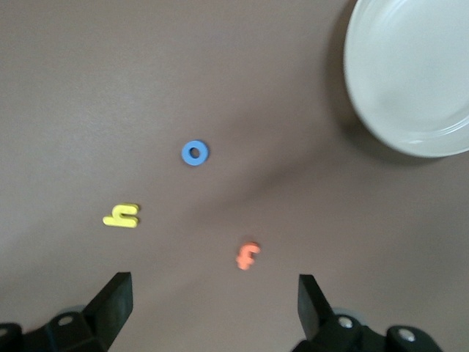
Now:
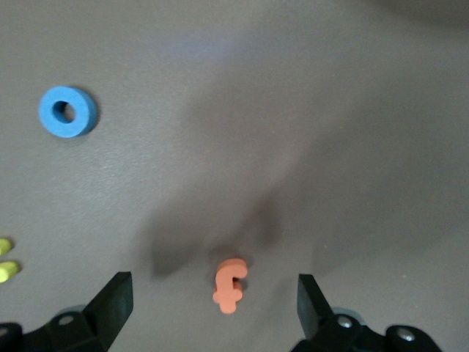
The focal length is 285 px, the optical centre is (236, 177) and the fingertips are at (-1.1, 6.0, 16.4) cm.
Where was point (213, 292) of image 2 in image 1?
[235, 256]
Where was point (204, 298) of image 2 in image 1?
[231, 258]
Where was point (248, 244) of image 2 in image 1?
[262, 237]
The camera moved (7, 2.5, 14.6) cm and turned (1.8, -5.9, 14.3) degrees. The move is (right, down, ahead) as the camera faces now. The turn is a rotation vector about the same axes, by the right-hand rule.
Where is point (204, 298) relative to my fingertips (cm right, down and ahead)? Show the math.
Same point in image 1: (231, 258)
Lens distortion: small
Without the rotation = (231, 258) rotated by (-1.8, 5.9, -14.3) degrees = (282, 263)
Disparity in x = 282 − 204 = 78 px
Pixels from centre = 282 − 236 = 46 px
Depth = (focal length × move right − pixels from centre × move ahead) / disparity = (285 × 7 − 46 × 14.6) / 78 = (1995 − 671.6) / 78 = 1323.4 / 78 = 17.0 cm
Right of the camera = (x − centre x) × depth / focal length = (204 − 236) × 17.0 / 285 = -1.9 cm
Down from the camera = (y − centre y) × depth / focal length = (298 − 177) × 17.0 / 285 = 7.2 cm
Offset = (right, down, depth) − fingertips = (-1.9, 7.2, 17.0) − (-1.1, 6.0, 16.4) = (-0.8, 1.2, 0.6) cm
Between the fingers? maybe
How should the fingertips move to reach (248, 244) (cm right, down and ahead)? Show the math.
Same point in image 1: (262, 237)
Lens distortion: small
Without the rotation = (262, 237) rotated by (-1.8, 5.9, -14.3) degrees = (308, 235)
Disparity in x = 308 − 248 = 60 px
Pixels from centre = 308 − 236 = 72 px
Depth = (focal length × move right − pixels from centre × move ahead) / disparity = (285 × 7 − 72 × 14.6) / 60 = (1995 − 1051.2) / 60 = 943.8 / 60 = 15.7 cm
Right of the camera = (x − centre x) × depth / focal length = (248 − 236) × 15.7 / 285 = 0.7 cm
Down from the camera = (y − centre y) × depth / focal length = (244 − 177) × 15.7 / 285 = 3.7 cm
Offset = (right, down, depth) − fingertips = (0.7, 3.7, 15.7) − (-1.1, 6.0, 16.4) = (1.8, -2.3, -0.7) cm
Between the fingers? no
